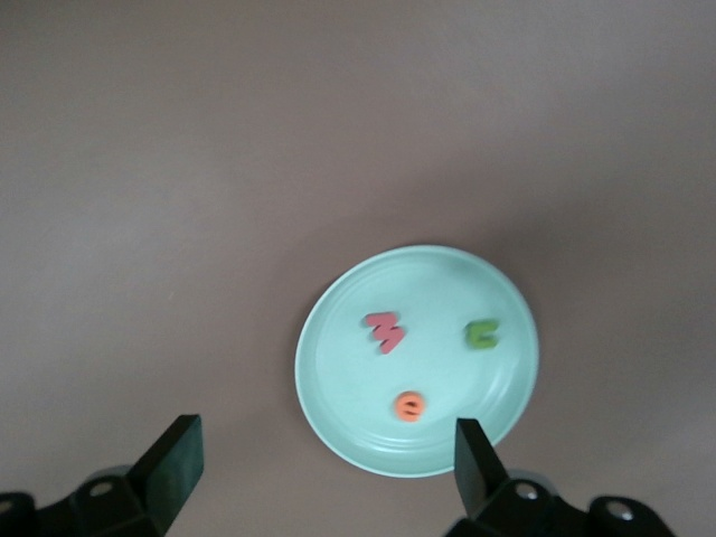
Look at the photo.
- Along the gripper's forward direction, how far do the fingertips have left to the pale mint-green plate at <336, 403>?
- About 7.7in.
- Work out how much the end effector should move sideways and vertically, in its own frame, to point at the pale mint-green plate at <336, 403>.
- Left: 0.3in, then down: 3.0in.
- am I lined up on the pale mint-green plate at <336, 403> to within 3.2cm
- no
